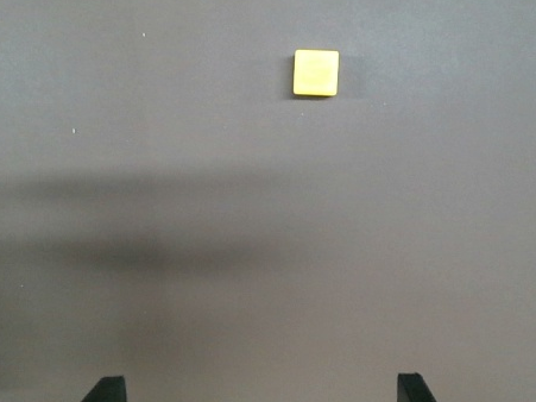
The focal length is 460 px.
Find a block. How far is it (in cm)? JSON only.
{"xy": [316, 71], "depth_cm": 53.8}
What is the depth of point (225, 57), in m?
0.57
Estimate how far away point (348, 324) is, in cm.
65.4
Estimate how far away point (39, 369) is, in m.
0.68
